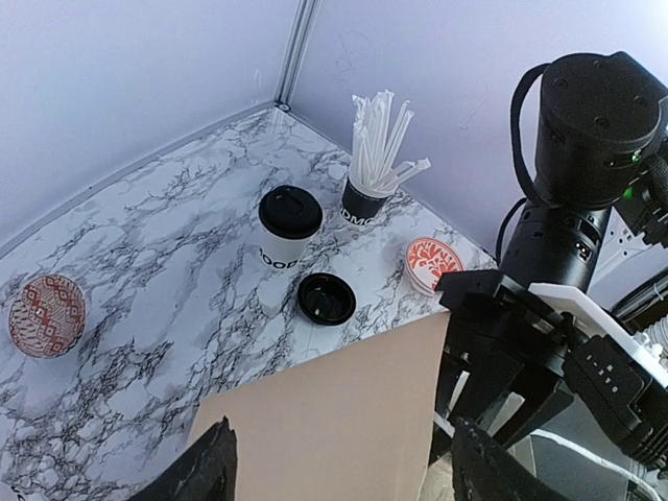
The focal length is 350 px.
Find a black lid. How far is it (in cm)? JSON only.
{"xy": [290, 213], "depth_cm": 46.2}
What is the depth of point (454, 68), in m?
0.614
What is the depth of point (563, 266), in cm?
16.3
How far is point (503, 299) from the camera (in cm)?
15.4
